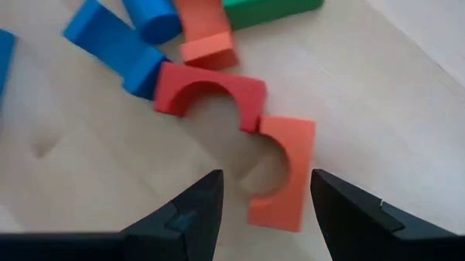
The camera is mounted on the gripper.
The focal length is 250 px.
If a laser pointer's dot moved from the orange arch block @ (299, 174) to the red arch block @ (220, 78) on a screen displaying this picture, would it travel right or left?
Answer:
left
If the image were wrongly displayed as its mirror image, which way would one look from the orange arch block @ (299, 174) to find the small orange block @ (206, 35), left or right?
Answer:
right
Counting pixel rows from the top of the image, which of the orange arch block @ (299, 174) or the small orange block @ (206, 35) has the lower row index?
Answer:
the small orange block
Taking the top-left corner as the origin, which would have the maximum y pixel coordinate, the red arch block @ (220, 78) or the orange arch block @ (299, 174)?
Answer:
the orange arch block
